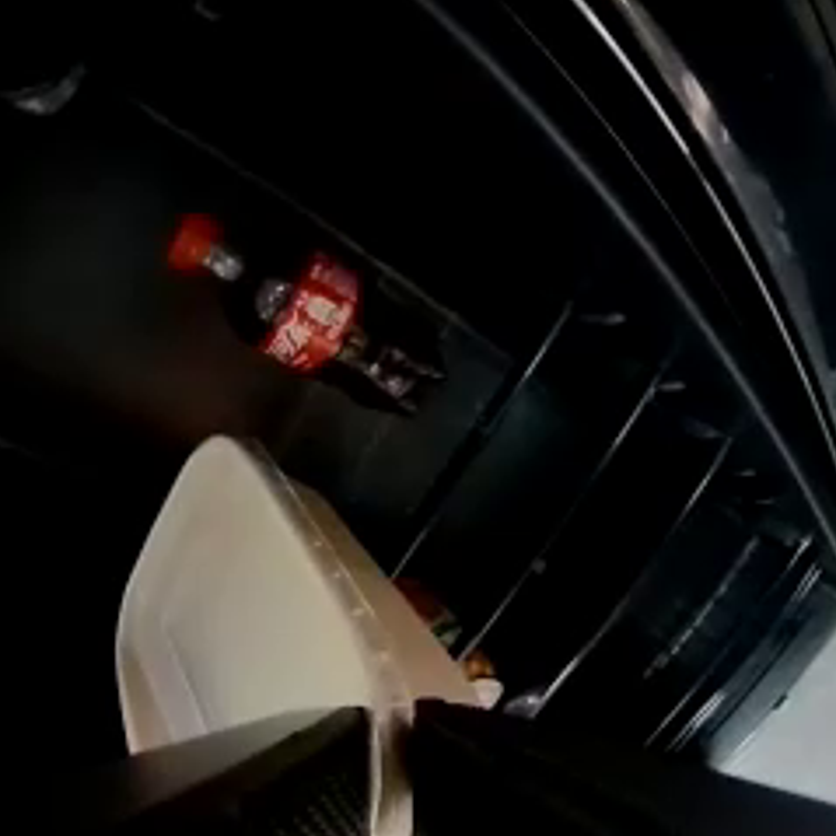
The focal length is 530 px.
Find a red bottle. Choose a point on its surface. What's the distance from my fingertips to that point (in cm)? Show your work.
Where the fingertips would meet: pixel (353, 690), depth ~ 10.7 cm
Red bottle: pixel (302, 316), depth ~ 25.2 cm
Ahead = object depth - fingertip depth = 25.2 - 10.7 = 14.5 cm
Right of the fingertips ~ -3.4 cm
Down from the fingertips ~ -11.4 cm
Distance = sqrt(ahead**2 + right**2 + down**2) = sqrt(14.5**2 + (-3.4)**2 + (-11.4)**2) = 18.8 cm
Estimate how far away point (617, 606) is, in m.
0.345
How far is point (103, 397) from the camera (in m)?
0.436
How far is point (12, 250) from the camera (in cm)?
36.1
